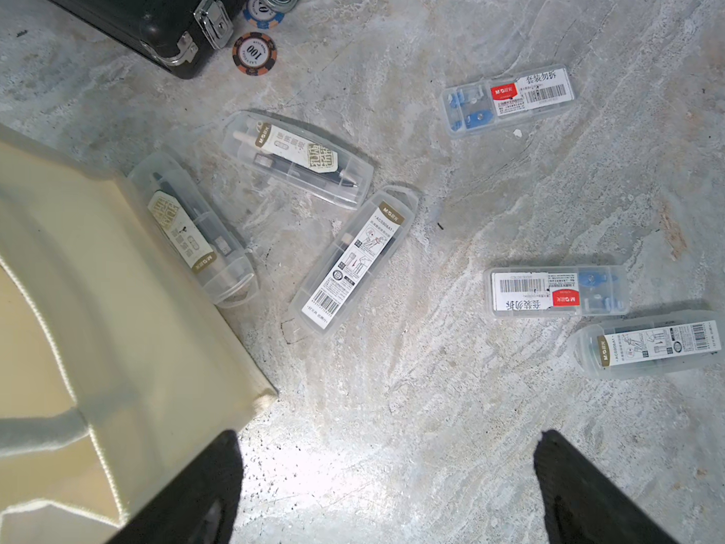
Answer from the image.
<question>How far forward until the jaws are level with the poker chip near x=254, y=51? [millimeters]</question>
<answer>312 millimeters</answer>
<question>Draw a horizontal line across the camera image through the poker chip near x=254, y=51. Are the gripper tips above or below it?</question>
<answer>below</answer>
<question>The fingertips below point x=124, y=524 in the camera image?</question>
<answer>no</answer>
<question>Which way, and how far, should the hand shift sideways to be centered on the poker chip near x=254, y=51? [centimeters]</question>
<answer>12.2 centimeters to the left</answer>
